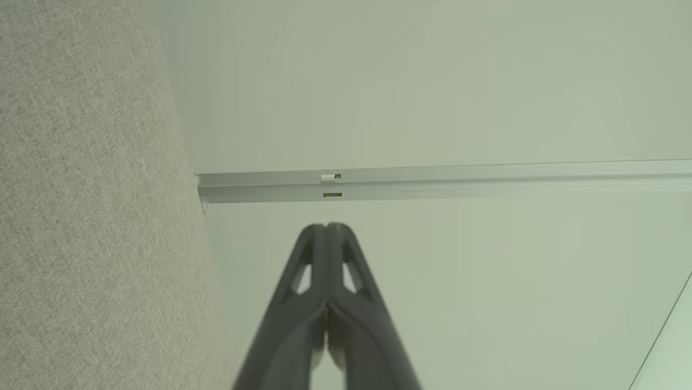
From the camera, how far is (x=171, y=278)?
32.7cm

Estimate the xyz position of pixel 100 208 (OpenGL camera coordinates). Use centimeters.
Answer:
(-13.6, -0.7, -23.3)

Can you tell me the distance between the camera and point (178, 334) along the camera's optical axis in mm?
332

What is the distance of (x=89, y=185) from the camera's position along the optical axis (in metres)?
0.224

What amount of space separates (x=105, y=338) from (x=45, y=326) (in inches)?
2.03

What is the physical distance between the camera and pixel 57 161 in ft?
0.652

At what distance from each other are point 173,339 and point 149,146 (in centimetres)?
14.7

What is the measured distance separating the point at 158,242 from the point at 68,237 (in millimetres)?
102

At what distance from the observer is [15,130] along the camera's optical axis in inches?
6.82

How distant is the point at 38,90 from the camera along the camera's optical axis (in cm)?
18.9

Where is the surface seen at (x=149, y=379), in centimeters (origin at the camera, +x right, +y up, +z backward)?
(-13.2, -12.5, -27.9)

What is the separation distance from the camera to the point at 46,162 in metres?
0.191

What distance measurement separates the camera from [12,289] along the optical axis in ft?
0.546

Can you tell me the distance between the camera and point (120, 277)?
0.251 metres

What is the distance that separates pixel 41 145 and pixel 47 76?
0.034 metres

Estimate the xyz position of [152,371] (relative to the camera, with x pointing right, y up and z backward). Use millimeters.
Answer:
(-131, -120, -282)
